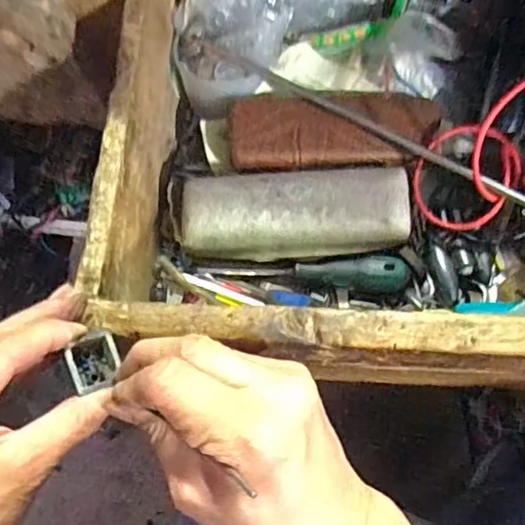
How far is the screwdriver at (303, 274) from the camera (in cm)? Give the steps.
Edge pixels: (197, 272), (411, 272)
True span across the view ~ 14.7 cm
Span in the image = 411 - 197 = 214 px
Focal length ~ 580 px
Depth = focal length * true span / span in the image = 580 * 14.7 / 214 = 39.8 cm
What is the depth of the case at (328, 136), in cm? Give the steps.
Edge pixels: (229, 133), (437, 128)
True span across the view ~ 14.5 cm
Span in the image = sqrt((437 - 229)**2 + (133 - 128)**2) = 208 px
Depth = focal length * true span / span in the image = 580 * 14.5 / 208 = 40.4 cm
